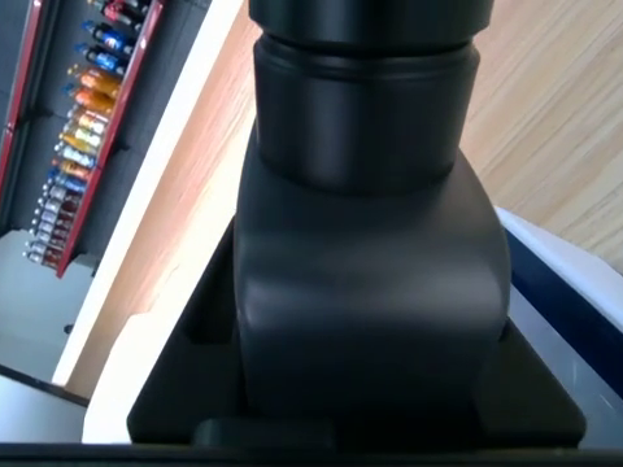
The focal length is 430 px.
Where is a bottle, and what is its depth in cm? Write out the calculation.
Position in the image: (96, 53)
Opposite edges: (78, 44), (125, 71)
Apparent size = sqrt((125 - 78)**2 + (71 - 44)**2) = 54 px
Physical size ~ 22.1 cm
Distance = focal length * physical size / apparent size = 430 * 22.1 / 54 = 176.0 cm
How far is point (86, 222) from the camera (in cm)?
220.2
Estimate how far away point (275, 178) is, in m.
0.068
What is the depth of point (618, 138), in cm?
19.9
